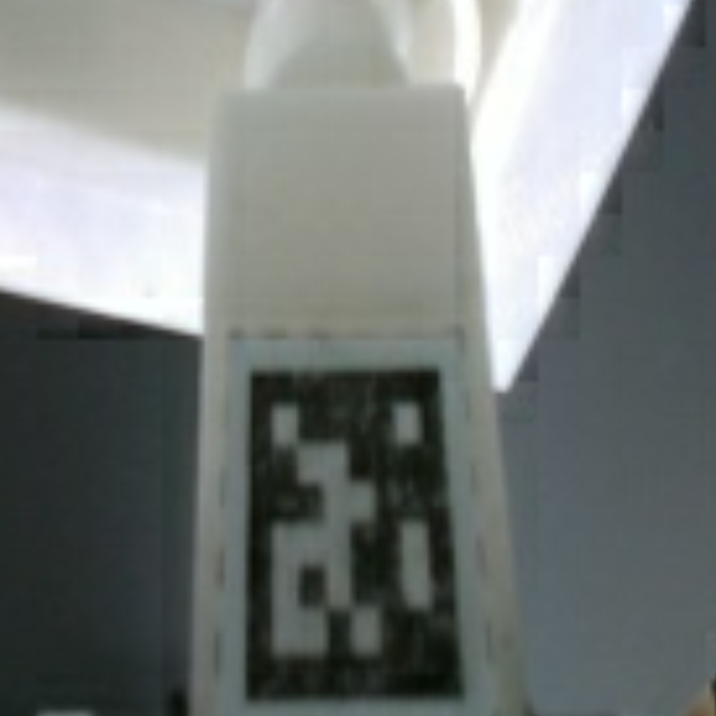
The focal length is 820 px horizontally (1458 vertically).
- Could you estimate how far the point at [75, 180] is from the camera? Roughly is fine. Spell it out.
- One hundred thirty-nine millimetres.
- From this vantage point, how far off is the point at [91, 708]? Roughly is fine. Spell it out.
- Two hundred ninety-four millimetres.
- For my depth test, please say which of the point at [682, 54] and the point at [608, 593] is the farther object.
- The point at [608, 593].
- Between the point at [70, 363] and the point at [676, 629], which is further from where the shot was taken?
- The point at [676, 629].
- What's the distance to the point at [713, 206] from the camera position? Roughly is fine. Spell it out.
- One hundred ninety-nine millimetres.
